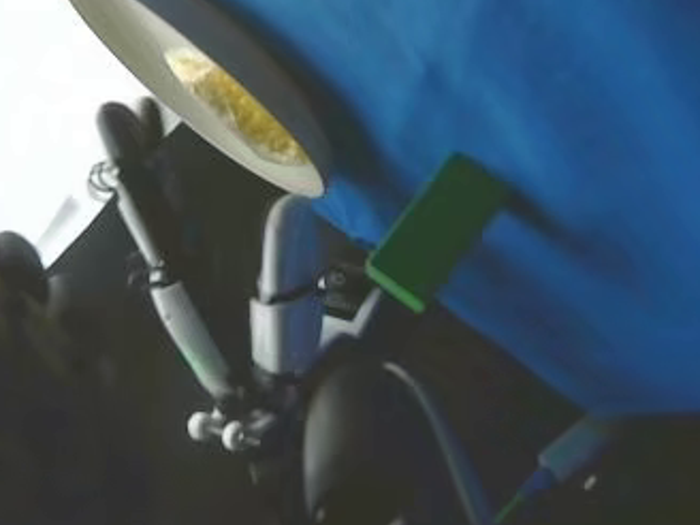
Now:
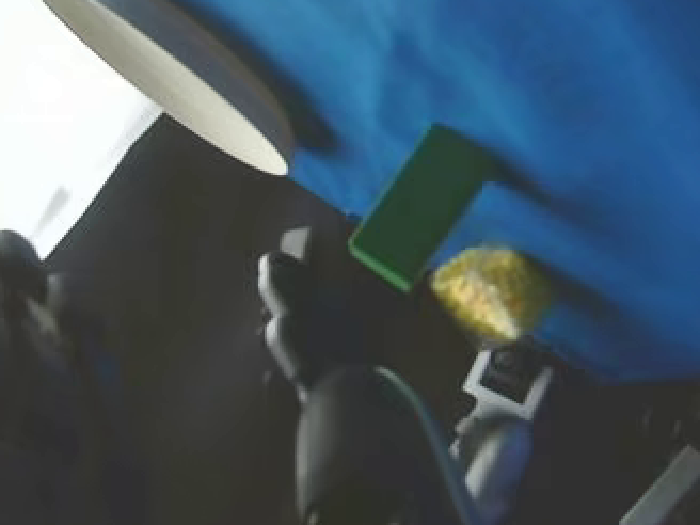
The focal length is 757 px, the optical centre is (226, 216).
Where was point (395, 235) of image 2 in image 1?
[413, 257]
